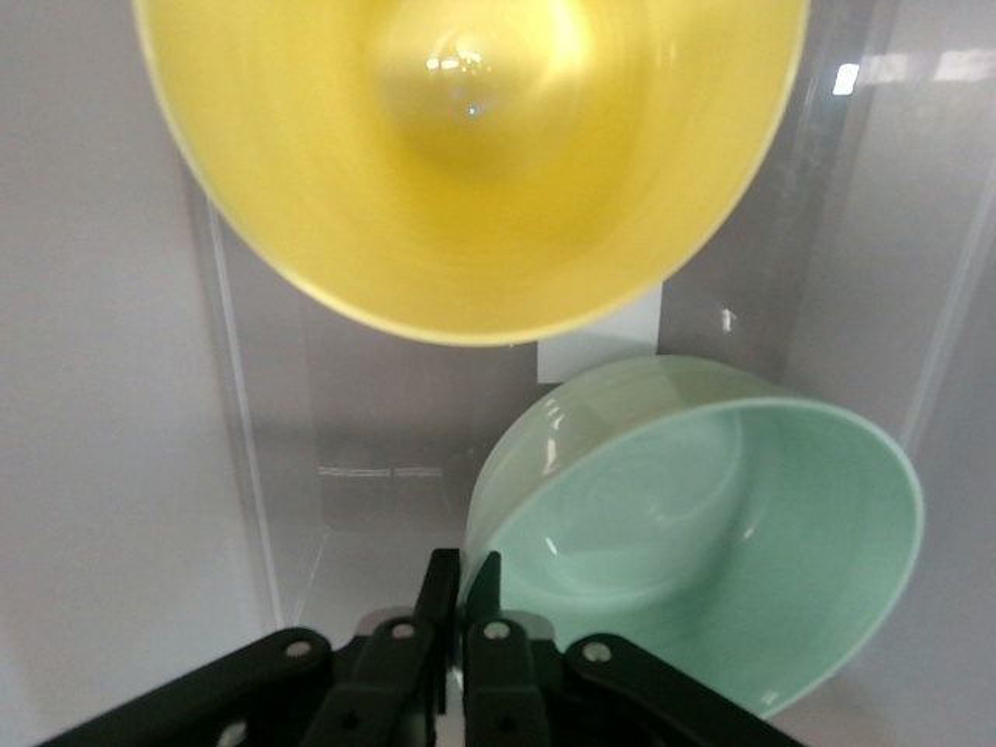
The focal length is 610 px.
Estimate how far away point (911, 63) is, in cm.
14.9
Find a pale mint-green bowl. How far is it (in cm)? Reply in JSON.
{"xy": [707, 514], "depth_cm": 19.5}
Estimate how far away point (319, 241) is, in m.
0.09
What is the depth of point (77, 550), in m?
0.20
